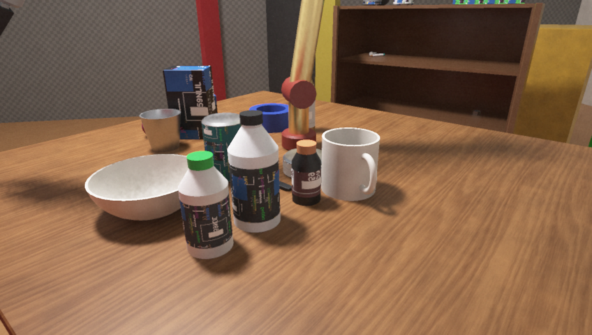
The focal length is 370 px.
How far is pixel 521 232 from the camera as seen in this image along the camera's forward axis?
1.647 ft

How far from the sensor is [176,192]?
50.4cm

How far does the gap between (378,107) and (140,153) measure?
1.25 m

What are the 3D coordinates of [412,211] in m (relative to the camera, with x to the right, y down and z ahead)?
(0.176, 0.067, 0.556)

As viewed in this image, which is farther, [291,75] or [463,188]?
[291,75]

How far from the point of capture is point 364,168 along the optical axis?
1.871 ft

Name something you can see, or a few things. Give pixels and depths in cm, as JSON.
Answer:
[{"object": "mug", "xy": [349, 163], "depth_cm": 56.4}, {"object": "cup", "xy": [162, 128], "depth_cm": 77.0}, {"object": "bottle", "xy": [306, 174], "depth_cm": 55.4}]

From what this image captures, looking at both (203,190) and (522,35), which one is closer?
(203,190)

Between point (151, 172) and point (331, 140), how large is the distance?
1.013ft

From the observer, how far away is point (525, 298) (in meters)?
0.39

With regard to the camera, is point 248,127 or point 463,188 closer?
point 248,127

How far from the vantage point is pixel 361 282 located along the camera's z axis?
414mm

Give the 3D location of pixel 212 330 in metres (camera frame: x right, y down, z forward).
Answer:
(-0.080, 0.156, 0.354)

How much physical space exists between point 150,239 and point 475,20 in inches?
63.52

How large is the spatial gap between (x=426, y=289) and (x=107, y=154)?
686mm

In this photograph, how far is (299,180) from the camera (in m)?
0.56

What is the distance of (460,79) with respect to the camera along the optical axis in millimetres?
1683

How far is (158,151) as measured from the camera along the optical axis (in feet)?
2.62
